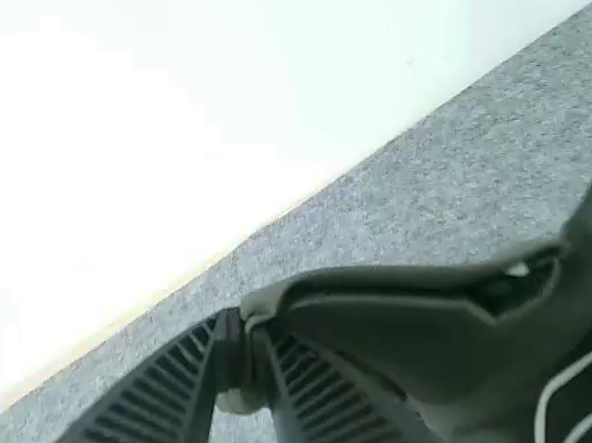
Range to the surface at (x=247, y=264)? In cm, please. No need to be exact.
Roughly 44 cm.
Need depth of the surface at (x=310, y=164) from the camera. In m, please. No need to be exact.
Roughly 0.43 m.
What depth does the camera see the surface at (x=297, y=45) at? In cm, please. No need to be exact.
Roughly 36 cm.
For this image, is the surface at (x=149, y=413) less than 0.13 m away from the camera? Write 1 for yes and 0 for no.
1
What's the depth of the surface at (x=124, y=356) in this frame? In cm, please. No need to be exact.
Roughly 47 cm.
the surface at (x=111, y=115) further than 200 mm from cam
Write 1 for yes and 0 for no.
1
